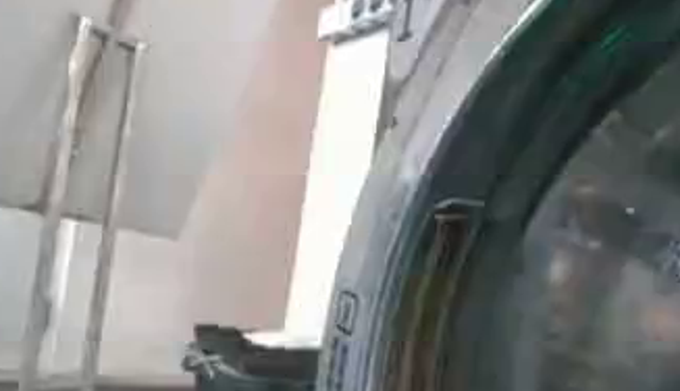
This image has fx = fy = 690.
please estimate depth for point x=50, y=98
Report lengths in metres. Roughly 1.42 metres
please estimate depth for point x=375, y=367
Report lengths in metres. Roughly 0.34 metres
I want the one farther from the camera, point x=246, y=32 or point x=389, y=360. Point x=246, y=32
